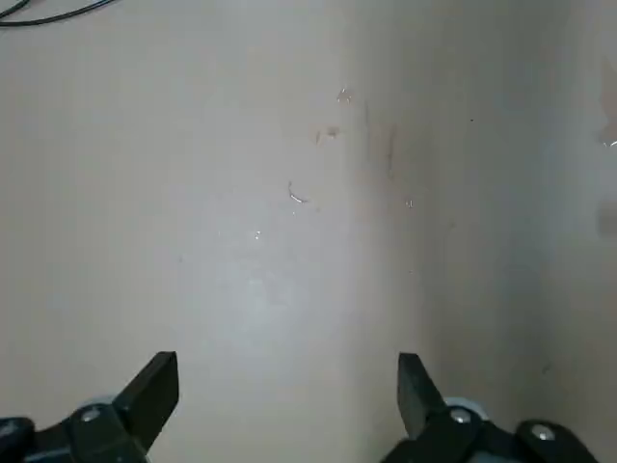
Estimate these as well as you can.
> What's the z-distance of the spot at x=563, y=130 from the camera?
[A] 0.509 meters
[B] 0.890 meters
A
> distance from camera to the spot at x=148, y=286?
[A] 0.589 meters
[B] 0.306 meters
A
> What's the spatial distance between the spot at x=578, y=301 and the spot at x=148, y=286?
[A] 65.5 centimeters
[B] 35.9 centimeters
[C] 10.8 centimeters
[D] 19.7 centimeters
A
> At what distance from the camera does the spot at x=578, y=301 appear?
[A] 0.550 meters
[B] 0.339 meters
A
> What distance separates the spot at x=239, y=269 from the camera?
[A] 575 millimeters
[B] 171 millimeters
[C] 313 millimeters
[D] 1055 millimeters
A
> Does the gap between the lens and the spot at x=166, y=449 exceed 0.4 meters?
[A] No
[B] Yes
B
